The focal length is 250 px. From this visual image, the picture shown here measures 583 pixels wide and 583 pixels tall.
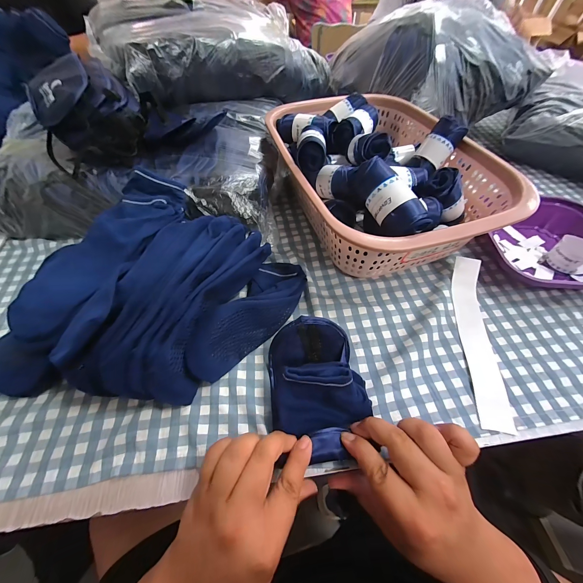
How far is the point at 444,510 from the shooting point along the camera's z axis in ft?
0.582

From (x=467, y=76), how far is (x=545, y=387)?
1.801 feet

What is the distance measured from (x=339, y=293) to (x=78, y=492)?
333 mm

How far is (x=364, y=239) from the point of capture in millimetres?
253

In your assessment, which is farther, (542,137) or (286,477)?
(542,137)

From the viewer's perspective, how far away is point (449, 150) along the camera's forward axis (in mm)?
358

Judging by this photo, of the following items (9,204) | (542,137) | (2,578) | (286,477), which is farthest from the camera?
(2,578)

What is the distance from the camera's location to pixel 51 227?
1.216 ft

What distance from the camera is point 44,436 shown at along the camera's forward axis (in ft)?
0.795

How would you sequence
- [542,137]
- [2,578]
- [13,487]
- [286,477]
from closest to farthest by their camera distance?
[286,477]
[13,487]
[542,137]
[2,578]

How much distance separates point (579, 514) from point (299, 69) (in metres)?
1.062

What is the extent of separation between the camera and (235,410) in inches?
10.08

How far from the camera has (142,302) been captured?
0.226 m

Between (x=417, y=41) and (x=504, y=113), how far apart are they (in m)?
0.422

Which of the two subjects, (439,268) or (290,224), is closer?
(439,268)

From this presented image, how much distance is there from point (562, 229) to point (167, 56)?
2.243ft

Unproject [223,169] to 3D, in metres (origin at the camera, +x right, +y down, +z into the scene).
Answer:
(-0.098, -0.176, 0.356)

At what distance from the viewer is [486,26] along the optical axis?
0.459 m

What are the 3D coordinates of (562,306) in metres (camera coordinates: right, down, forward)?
(0.363, 0.021, 0.330)

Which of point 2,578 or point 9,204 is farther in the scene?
point 2,578

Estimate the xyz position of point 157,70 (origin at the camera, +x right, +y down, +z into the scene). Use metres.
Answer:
(-0.208, -0.343, 0.381)

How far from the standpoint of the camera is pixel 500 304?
1.093ft

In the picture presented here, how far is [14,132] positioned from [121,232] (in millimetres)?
345
